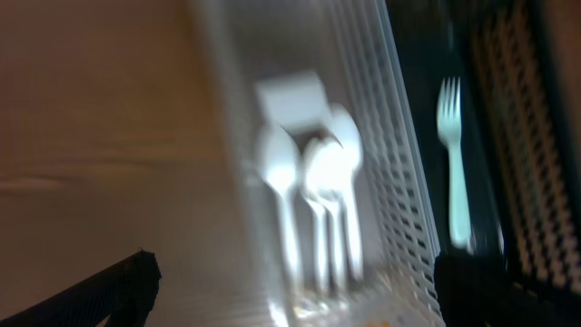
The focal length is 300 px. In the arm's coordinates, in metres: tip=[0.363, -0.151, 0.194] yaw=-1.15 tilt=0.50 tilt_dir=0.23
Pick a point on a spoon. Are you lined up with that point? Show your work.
Spoon: pixel (277, 160)
Going straight down, the gripper lands at: (271, 203)
Error right in the picture ≈ 0.005 m
Error up in the picture ≈ 0.044 m
Picture right, in the arm's axes = (cos(yaw), sin(yaw)) = (cos(-1.15), sin(-1.15)) = (0.408, -0.913)
Picture up, in the arm's axes = (-sin(yaw), cos(yaw)) = (0.913, 0.408)
Move = error right × picture right + error up × picture up = 0.005 × (0.408, -0.913) + 0.044 × (0.913, 0.408) = (0.042, 0.013) m
Goal = tip + move = (0.363, -0.151) + (0.042, 0.013) = (0.405, -0.138) m
Length of the move = √(0.042² + 0.013²) = 0.044 m
Lined up (within 0.02 m)? 0.044 ≥ 0.02, so no
